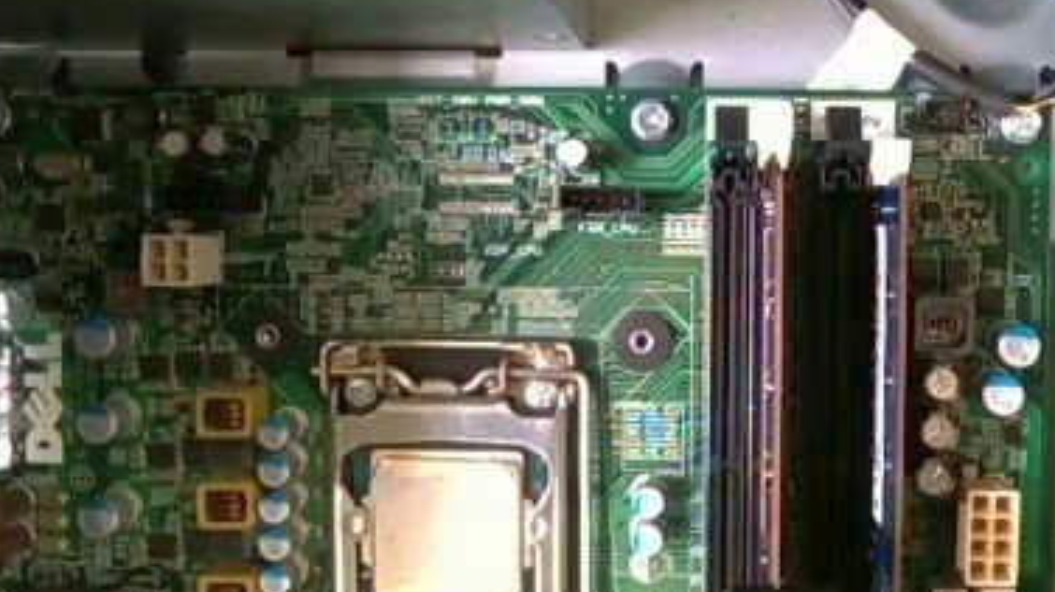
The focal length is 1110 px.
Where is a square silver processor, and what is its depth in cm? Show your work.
Location: (444, 512)
Endpoints: (368, 531), (526, 531)
Apparent size = 526 - 368 = 158 px
Physical size ≈ 3.1 cm
Distance from the camera = focal length * physical size / apparent size = 1110 * 3.1 / 158 = 21.8 cm
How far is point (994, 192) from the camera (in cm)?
21.9
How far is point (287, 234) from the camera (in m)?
0.221
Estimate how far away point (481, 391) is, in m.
0.219
